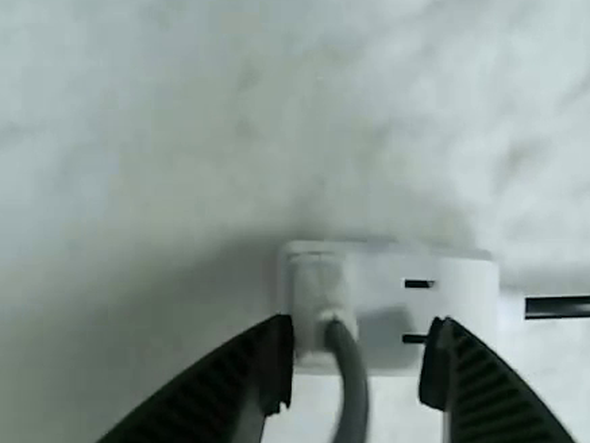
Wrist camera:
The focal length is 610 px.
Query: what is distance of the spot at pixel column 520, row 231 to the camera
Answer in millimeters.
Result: ~152 mm
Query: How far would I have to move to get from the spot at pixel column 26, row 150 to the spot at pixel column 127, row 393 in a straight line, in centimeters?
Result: ~6.5 cm
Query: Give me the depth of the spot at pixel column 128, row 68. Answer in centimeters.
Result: ~15.7 cm
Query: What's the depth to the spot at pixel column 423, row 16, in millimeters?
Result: ~156 mm
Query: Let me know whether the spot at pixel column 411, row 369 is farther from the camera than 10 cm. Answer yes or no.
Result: Yes
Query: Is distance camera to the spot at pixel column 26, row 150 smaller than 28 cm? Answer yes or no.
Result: Yes
